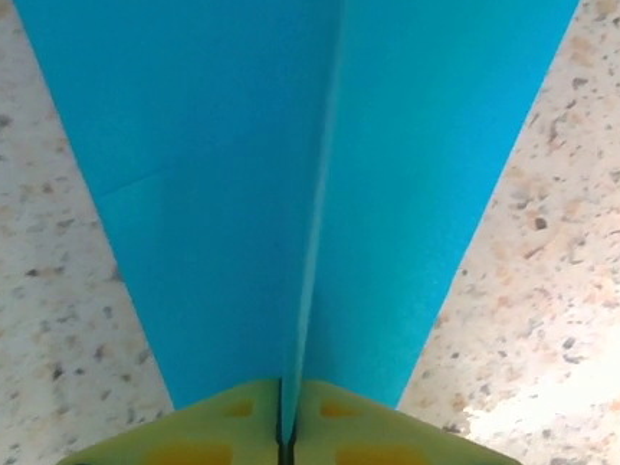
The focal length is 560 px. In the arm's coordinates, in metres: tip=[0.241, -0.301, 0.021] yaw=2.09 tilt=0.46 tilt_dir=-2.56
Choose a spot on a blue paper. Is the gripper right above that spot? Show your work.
Blue paper: pixel (207, 2)
Where the gripper would land: (288, 385)
Offset right in the picture: about -0.014 m
Offset up in the picture: about 0.070 m
Picture right, in the arm's axes = (cos(yaw), sin(yaw)) = (cos(2.09), sin(2.09)) = (-0.496, 0.868)
Picture up, in the arm's axes = (-sin(yaw), cos(yaw)) = (-0.868, -0.496)
Move = offset right * picture right + offset up * picture up = -0.014 * (-0.496, 0.868) + 0.070 * (-0.868, -0.496) = (-0.054, -0.047) m
Goal = tip + move = (0.241, -0.301) + (-0.054, -0.047) = (0.187, -0.348) m
Distance to move = sqrt((-0.054)^2 + (-0.047)^2) = 0.072 m
Lined up (within 0.02 m)? 0.072 >= 0.02, so no
